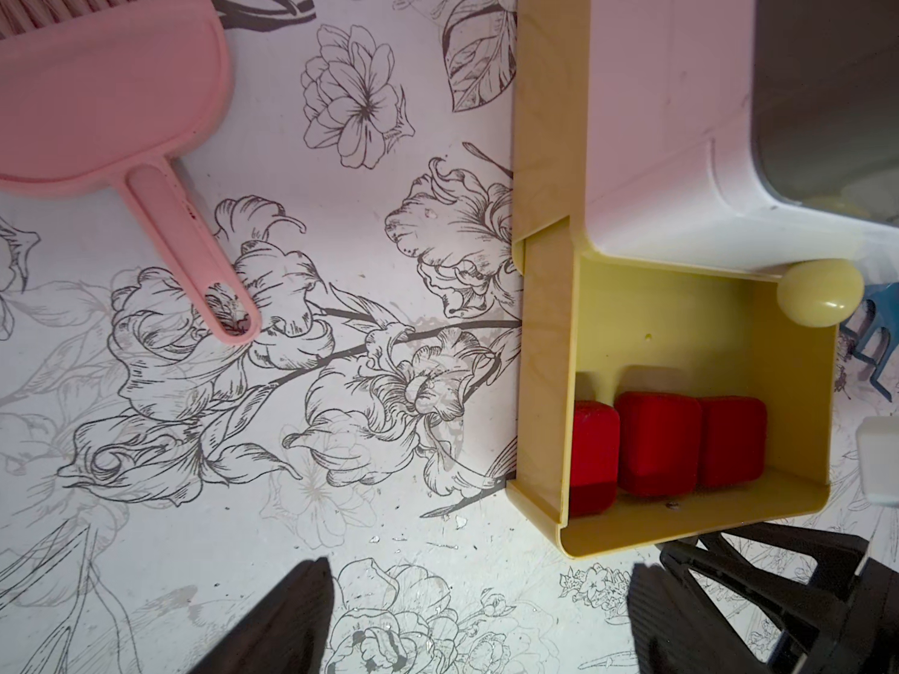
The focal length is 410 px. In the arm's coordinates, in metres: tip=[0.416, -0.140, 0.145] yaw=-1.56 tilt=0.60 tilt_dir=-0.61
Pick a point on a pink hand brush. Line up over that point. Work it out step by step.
Pink hand brush: pixel (73, 92)
Where the gripper would land: (393, 457)
Offset right in the image ≈ -0.129 m
Offset up in the image ≈ 0.150 m
Image right, in the arm's axes = (cos(yaw), sin(yaw)) = (cos(-1.56), sin(-1.56)) = (0.011, -1.000)
Image up, in the arm's axes = (-sin(yaw), cos(yaw)) = (1.000, 0.011)
Move = offset right · image right + offset up · image up = -0.129 · (0.011, -1.000) + 0.150 · (1.000, 0.011) = (0.149, 0.131) m
New position = tip + move = (0.416, -0.140) + (0.149, 0.131) = (0.565, -0.009) m
Distance to move = √(0.149² + 0.131²) = 0.198 m
Already lined up (within 0.02 m)? 0.198 ≥ 0.02, so no
